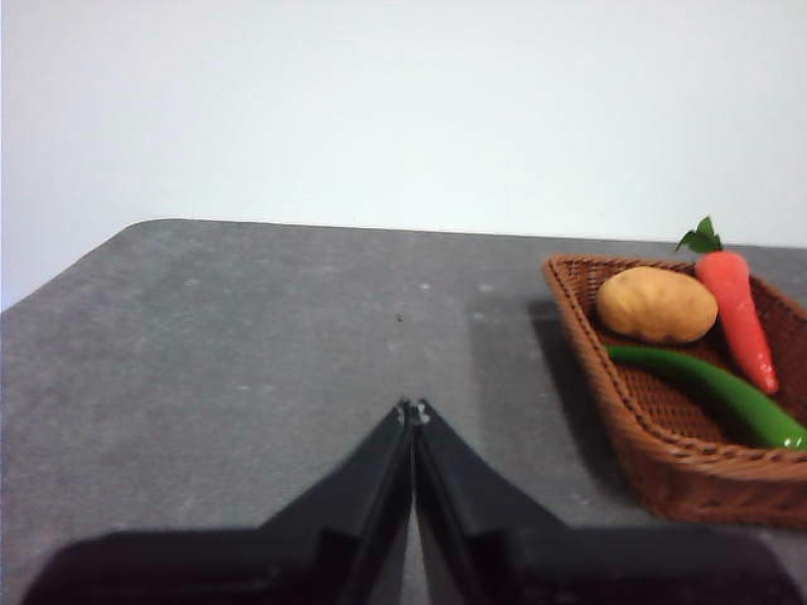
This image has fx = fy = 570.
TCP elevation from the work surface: 153 mm
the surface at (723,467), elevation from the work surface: 61 mm
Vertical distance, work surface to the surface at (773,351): 32 mm
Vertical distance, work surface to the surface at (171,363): 0 mm
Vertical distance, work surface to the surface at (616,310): 41 mm
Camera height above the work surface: 233 mm
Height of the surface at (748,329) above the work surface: 45 mm
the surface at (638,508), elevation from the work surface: 0 mm
